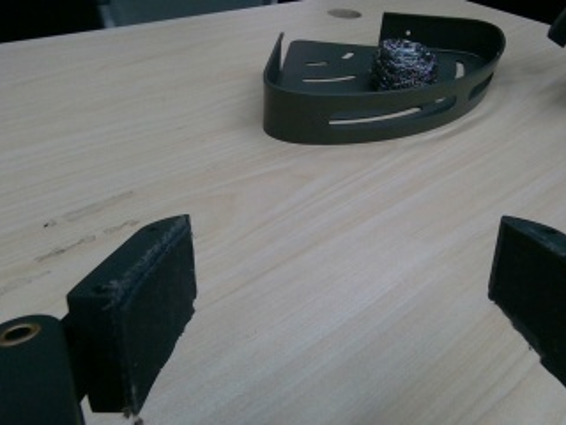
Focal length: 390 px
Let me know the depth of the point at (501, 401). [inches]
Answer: 6.0
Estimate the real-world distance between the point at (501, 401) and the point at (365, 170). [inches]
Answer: 6.3
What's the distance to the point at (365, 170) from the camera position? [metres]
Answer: 0.267
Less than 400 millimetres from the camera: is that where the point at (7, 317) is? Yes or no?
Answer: yes
